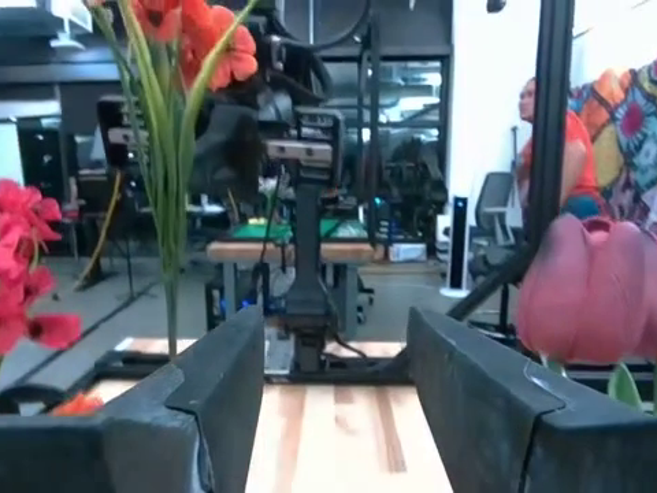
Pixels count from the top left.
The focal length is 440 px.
From this vantage point, how far off is pixel (620, 123)? Answer in meters. Roughly is fine. Leave out the unit.
3.0
Distance of pixel (607, 114) relative to pixel (505, 460)? Answer in meters. Roughly is fine. Leave out the unit.
3.7
How far back from the lens is pixel (281, 93)? Answer in meters. Roughly is fine. Leave out the unit.
0.3
